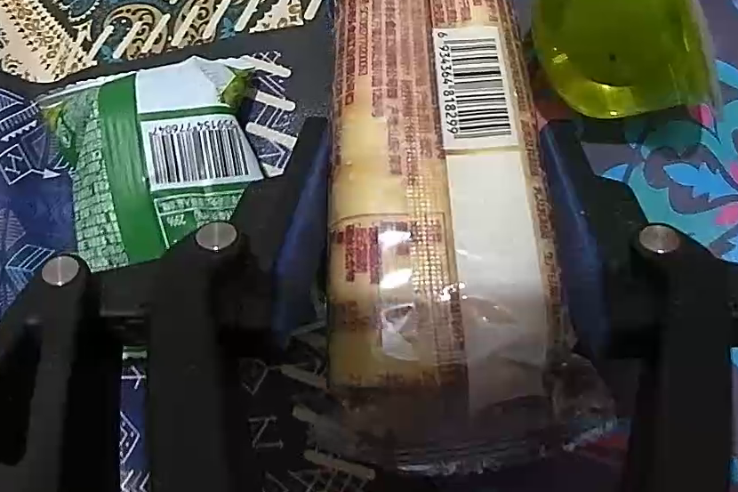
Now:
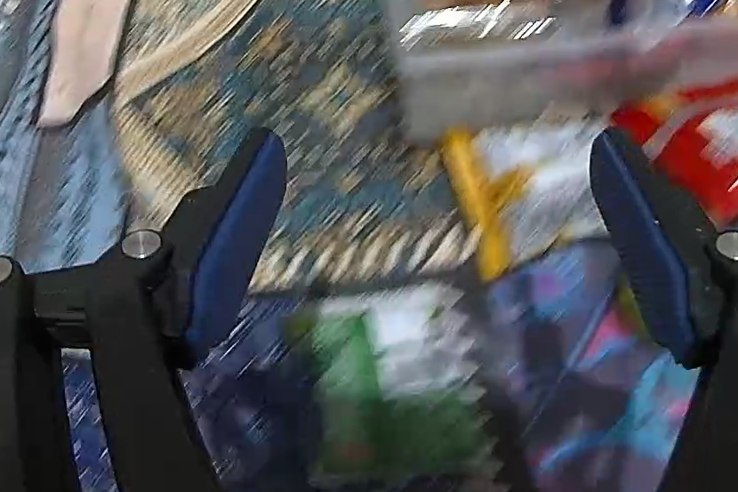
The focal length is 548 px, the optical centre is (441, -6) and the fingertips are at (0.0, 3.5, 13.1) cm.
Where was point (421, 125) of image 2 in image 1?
out of view
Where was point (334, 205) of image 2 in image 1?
out of view
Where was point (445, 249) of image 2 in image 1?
[281, 7]
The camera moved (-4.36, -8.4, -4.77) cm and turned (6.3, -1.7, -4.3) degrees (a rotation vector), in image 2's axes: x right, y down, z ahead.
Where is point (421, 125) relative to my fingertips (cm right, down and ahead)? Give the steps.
Match in image 1: out of view, so can't triangulate
Depth ≈ 22.9 cm
Right of the camera = (x - centre x) · depth / focal length = (421 - 441) · 22.9 / 548 = -0.8 cm
Down from the camera = (y - centre y) · depth / focal length = (125 - (-6)) · 22.9 / 548 = 5.5 cm
From the fingertips = (right, down, depth) - fingertips = (-0.8, 5.5, 22.9) - (0.0, 3.5, 13.1) = (-0.8, 2.0, 9.8) cm
Would the fingertips close on that exact spot? no
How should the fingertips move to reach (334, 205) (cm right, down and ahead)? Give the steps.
Match in image 1: out of view, so can't triangulate
Depth ≈ 21.5 cm
Right of the camera ≈ -4.5 cm
Down from the camera ≈ 8.8 cm
From the fingertips = (right, down, depth) - fingertips = (-4.5, 8.8, 21.5) - (0.0, 3.5, 13.1) = (-4.5, 5.3, 8.4) cm
Would the fingertips close on that exact spot? no
